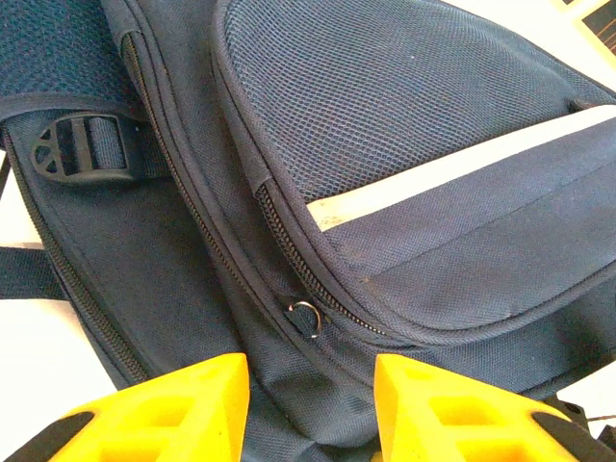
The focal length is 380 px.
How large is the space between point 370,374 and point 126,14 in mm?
151

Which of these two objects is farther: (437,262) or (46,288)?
(46,288)

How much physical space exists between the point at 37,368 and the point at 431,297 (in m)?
0.17

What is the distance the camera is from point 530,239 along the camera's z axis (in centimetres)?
14.3

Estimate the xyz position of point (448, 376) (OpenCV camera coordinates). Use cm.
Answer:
(2.9, 2.9, 7.7)

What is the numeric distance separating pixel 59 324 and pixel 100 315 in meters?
0.06

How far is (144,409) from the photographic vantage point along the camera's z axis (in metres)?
0.07

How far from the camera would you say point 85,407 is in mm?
67

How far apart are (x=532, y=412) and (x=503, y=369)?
3.80 inches

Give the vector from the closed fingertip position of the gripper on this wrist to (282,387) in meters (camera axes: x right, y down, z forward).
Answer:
(-0.010, 0.022, 0.044)

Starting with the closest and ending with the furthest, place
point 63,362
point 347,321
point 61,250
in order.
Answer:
point 347,321
point 61,250
point 63,362

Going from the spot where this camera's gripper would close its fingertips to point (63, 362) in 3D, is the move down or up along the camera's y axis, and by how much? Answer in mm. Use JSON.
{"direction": "down", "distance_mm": 26}

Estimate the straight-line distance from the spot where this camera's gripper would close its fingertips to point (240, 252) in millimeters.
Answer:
47

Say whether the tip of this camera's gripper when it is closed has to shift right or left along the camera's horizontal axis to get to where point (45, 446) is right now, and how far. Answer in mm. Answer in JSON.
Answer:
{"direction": "left", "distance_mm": 40}

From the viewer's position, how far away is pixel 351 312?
116mm

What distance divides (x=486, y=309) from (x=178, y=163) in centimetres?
11.3

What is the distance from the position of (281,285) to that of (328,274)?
1.9 cm

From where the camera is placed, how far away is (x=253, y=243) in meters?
0.12

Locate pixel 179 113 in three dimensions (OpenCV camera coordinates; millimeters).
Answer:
(-43, -40, 127)

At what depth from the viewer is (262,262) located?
0.12m

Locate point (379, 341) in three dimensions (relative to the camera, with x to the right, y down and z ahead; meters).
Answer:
(0.024, 0.035, 0.122)

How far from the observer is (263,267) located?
4.91 inches

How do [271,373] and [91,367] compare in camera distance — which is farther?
[91,367]

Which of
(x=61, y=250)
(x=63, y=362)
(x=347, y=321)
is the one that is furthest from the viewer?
(x=63, y=362)

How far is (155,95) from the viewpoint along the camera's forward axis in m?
0.13

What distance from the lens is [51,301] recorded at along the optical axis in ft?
0.59
